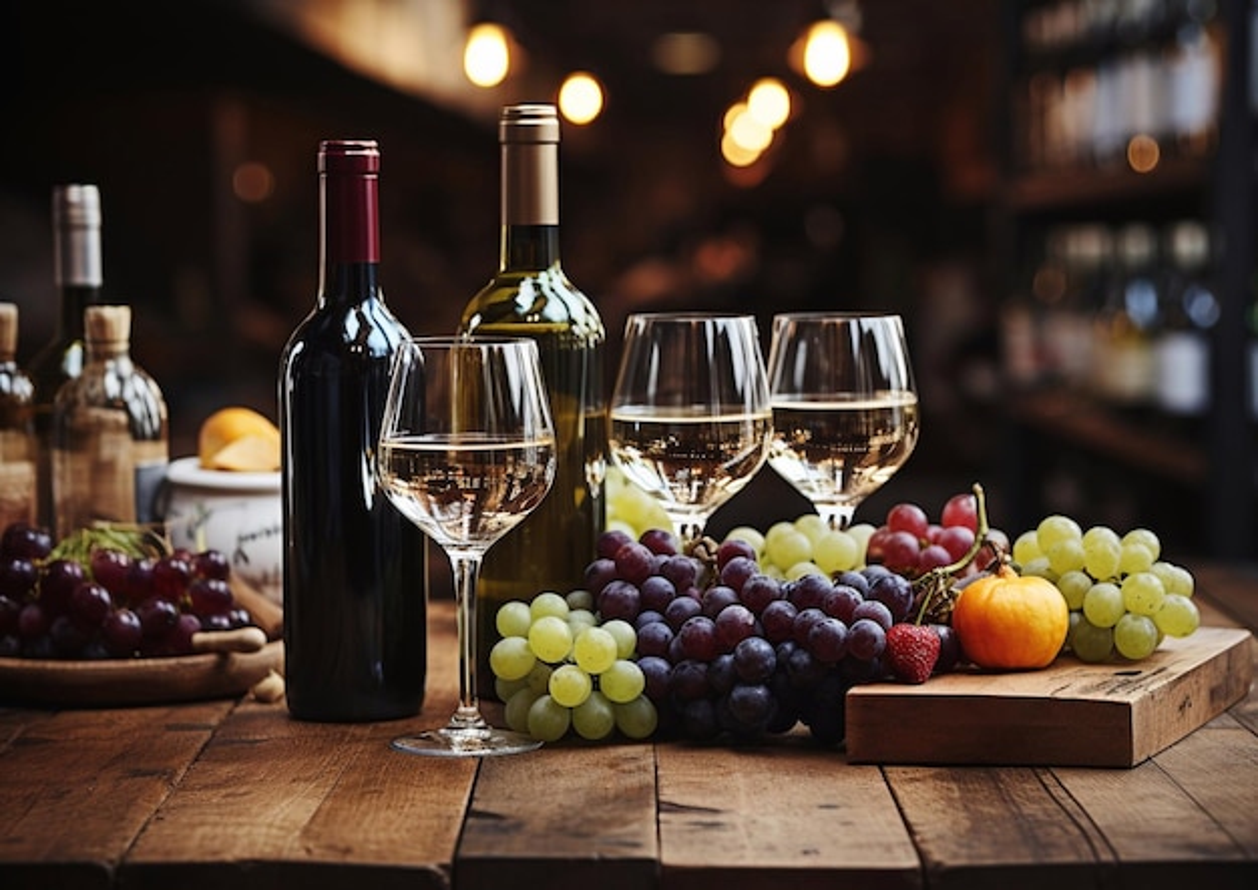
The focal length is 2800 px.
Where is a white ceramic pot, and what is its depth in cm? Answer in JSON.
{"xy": [230, 519], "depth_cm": 162.2}
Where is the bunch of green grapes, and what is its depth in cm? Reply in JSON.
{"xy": [1110, 587], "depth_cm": 146.9}
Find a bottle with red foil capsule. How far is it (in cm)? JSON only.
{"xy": [336, 479], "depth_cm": 145.9}
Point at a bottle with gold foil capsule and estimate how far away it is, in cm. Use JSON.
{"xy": [565, 374], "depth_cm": 151.3}
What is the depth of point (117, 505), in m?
1.653
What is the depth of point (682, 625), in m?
1.437
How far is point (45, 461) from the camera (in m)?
1.693
